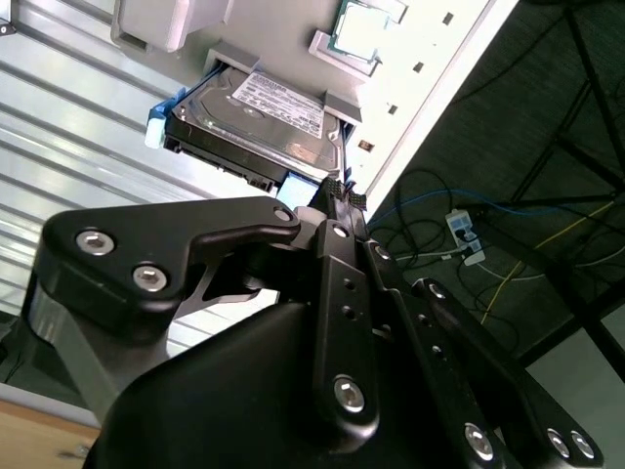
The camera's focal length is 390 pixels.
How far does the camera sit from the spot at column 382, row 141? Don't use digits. Thirty-five centimetres.
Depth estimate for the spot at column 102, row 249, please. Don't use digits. Seven centimetres.
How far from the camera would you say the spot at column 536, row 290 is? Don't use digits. One hundred forty-four centimetres.
